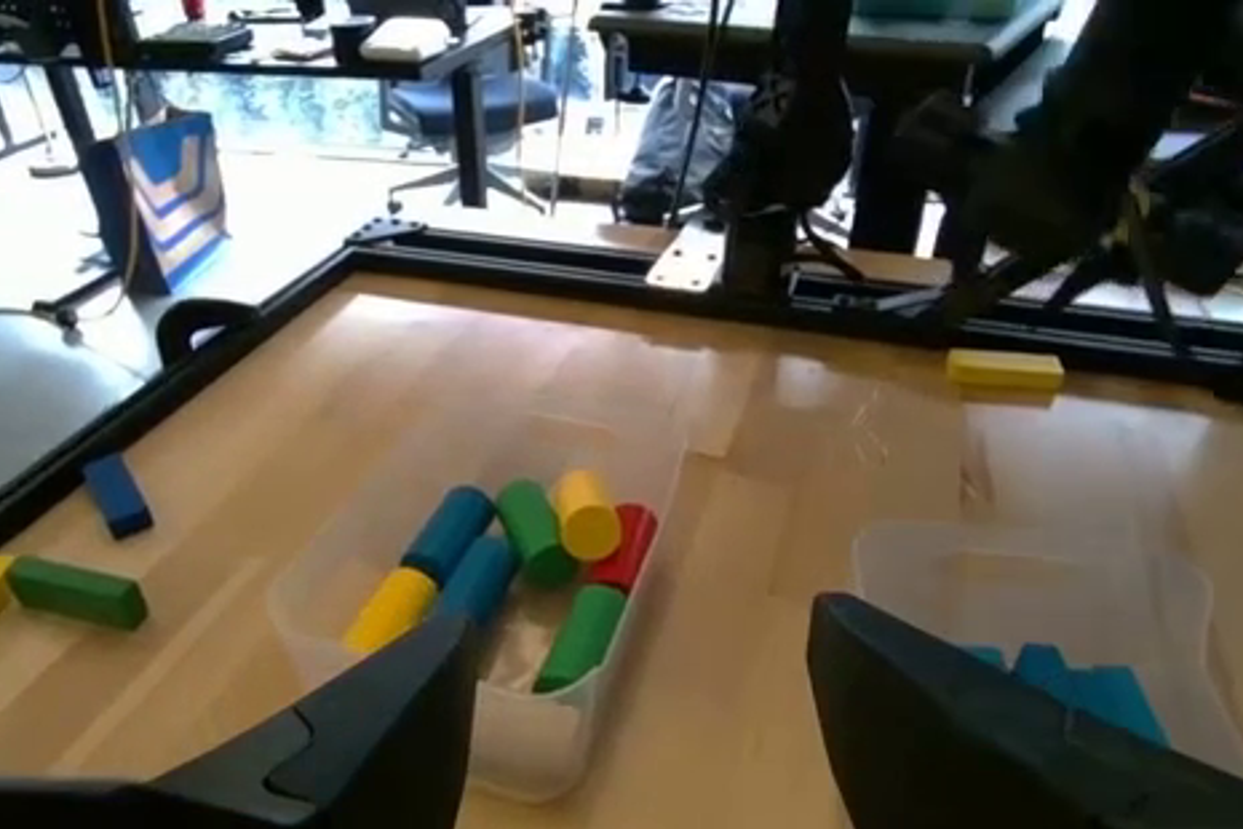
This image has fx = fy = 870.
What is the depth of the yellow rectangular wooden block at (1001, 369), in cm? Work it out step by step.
True span ≈ 7.7 cm
Edges: (947, 367), (1061, 372)
Span in the image = √((1061 − 947)² + (372 − 367)²) = 114 px
Distance from the camera = focal length × true span / span in the image = 870 × 7.7 / 114 = 58.8 cm
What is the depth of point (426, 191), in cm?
332.9
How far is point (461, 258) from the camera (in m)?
0.795
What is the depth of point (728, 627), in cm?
44.3
